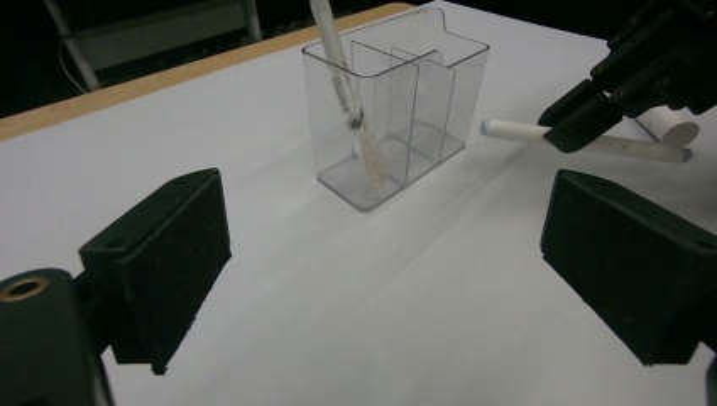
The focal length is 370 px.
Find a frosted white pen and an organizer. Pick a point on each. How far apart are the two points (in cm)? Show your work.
Frosted white pen: at (633, 148), depth: about 25.5 cm
Organizer: at (416, 65), depth: about 21.4 cm
Difference in the image plane: about 16.4 cm
Depth difference = 25.5 - 21.4 = 4.1 cm
Distance = sqrt(difference in the image plane^2 + depth difference^2) = sqrt(16.4^2 + 4.1^2) = 16.9 cm
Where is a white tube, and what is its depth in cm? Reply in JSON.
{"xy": [675, 131], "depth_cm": 30.4}
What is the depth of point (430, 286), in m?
0.219
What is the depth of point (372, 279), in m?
0.223
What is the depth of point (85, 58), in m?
1.397
